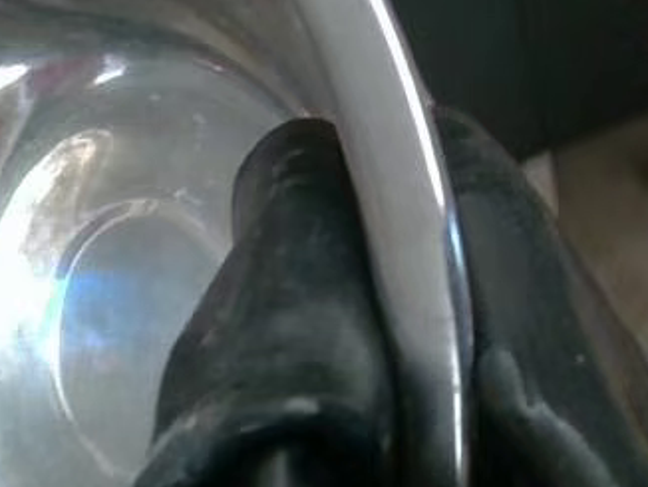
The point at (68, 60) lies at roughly 5 inches from the camera.
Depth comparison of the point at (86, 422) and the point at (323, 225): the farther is the point at (86, 422).
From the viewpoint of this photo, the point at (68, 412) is 5 inches away.
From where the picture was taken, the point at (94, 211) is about 5 inches away.
